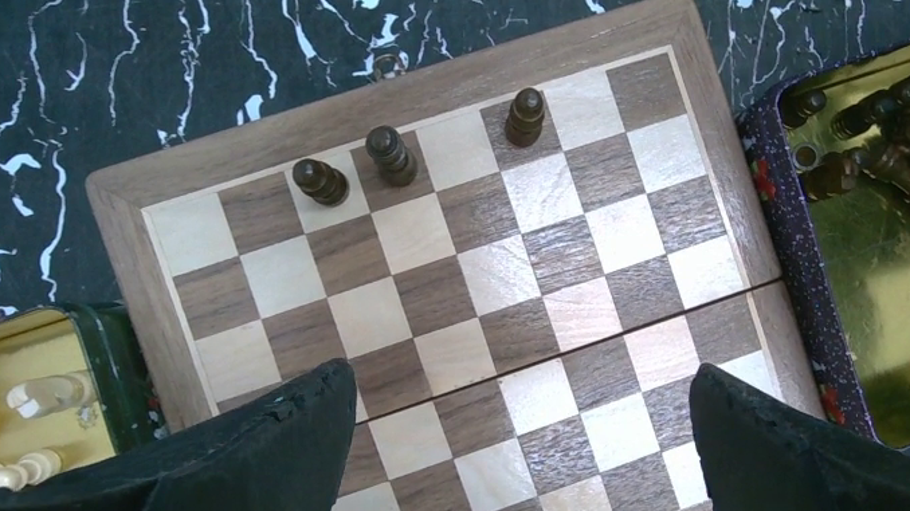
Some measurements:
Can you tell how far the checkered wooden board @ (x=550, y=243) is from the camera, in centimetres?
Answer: about 26.6 centimetres
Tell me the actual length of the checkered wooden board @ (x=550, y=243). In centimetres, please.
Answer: about 24.8 centimetres
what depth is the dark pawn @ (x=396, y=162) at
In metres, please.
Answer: about 0.232 metres
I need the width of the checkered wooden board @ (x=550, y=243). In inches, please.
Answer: about 4.7 inches
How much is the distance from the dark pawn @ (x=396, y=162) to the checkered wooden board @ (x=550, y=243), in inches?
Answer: about 3.0 inches
